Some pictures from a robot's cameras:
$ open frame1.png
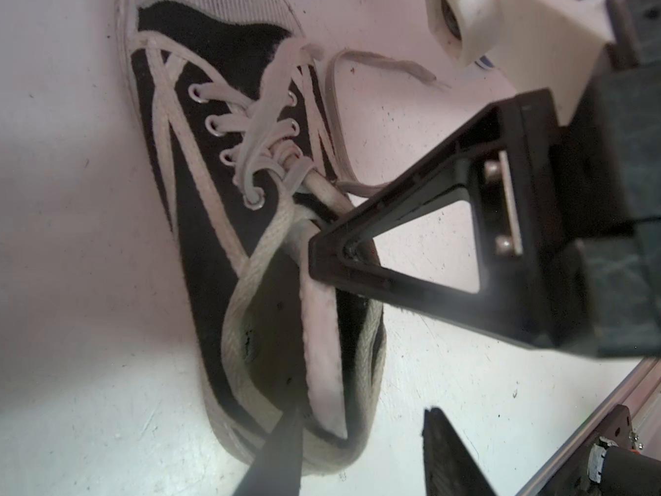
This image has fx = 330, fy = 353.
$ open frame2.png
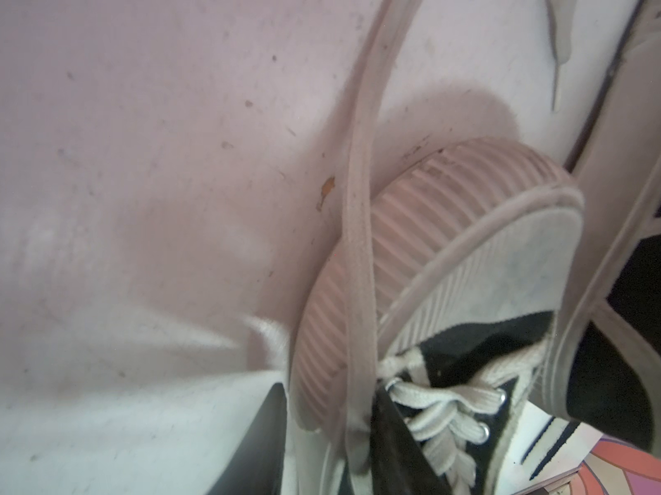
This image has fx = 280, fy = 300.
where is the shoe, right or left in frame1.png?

left

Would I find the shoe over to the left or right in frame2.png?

right

